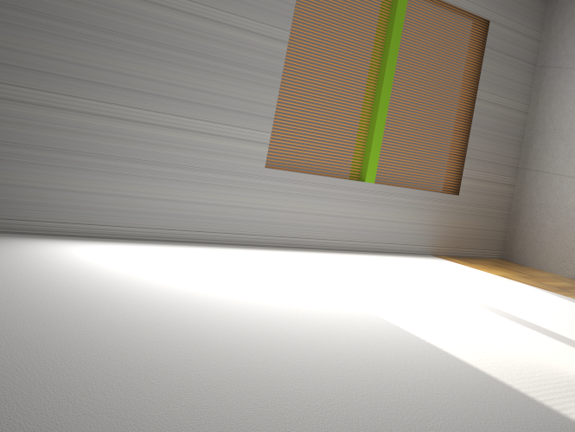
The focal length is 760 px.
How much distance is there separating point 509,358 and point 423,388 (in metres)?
1.04

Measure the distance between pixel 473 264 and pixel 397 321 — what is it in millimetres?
3641

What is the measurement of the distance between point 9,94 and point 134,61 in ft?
3.07

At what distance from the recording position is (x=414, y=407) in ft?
10.5

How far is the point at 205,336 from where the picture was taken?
362 centimetres

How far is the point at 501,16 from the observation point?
325 inches

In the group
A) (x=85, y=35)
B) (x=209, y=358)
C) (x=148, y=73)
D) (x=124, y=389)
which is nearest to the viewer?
(x=124, y=389)

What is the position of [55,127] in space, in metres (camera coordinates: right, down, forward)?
(-1.56, -0.59, 5.13)

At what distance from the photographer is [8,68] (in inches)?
190

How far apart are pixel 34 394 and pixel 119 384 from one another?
323mm

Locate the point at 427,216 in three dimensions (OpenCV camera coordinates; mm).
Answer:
(1457, -5, 8025)

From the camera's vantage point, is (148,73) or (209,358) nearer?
(209,358)

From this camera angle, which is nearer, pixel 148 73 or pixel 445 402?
pixel 445 402

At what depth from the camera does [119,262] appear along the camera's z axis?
4.85m

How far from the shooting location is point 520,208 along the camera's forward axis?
8971mm

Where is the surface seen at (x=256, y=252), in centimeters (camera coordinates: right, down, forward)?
(-25, 28, 624)

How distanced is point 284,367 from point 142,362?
63 cm

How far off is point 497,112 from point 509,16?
3.53ft

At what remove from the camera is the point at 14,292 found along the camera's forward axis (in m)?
3.74

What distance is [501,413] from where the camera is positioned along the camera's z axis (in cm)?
333

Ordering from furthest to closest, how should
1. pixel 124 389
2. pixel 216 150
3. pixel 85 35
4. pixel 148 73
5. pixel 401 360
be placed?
pixel 216 150 → pixel 148 73 → pixel 85 35 → pixel 401 360 → pixel 124 389

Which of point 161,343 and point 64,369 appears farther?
point 161,343

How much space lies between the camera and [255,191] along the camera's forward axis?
6.41 m
